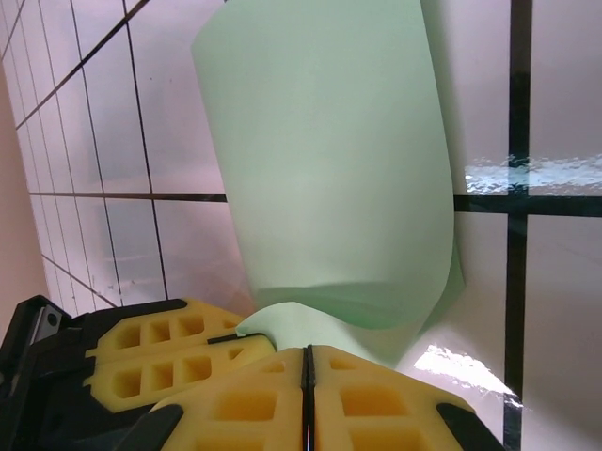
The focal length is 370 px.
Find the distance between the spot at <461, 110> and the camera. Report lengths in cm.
Approx. 8.4cm.

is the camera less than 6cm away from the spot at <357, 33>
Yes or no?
No.

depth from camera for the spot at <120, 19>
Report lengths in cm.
Approx. 21.3cm.

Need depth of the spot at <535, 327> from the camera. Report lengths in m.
Approx. 0.081m.

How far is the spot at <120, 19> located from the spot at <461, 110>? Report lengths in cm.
Approx. 21.3cm.

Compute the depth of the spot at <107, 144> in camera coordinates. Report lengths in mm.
Approx. 267mm.

